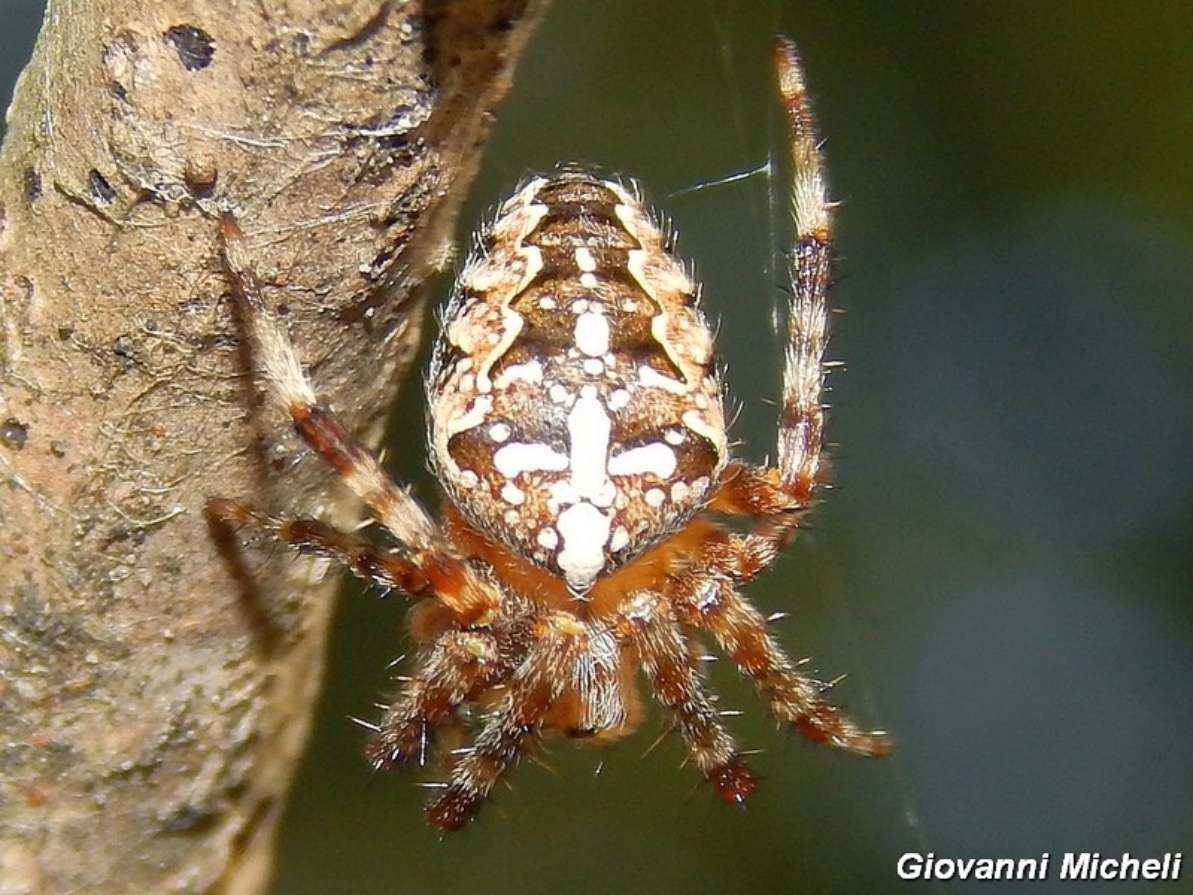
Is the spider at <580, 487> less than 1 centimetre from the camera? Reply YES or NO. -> NO
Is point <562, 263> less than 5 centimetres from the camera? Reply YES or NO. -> YES
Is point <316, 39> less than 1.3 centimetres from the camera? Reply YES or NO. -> NO
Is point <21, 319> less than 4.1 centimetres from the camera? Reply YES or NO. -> YES
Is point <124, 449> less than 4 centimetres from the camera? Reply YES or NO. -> YES
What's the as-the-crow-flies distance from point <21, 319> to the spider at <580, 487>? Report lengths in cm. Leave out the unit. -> 1.0
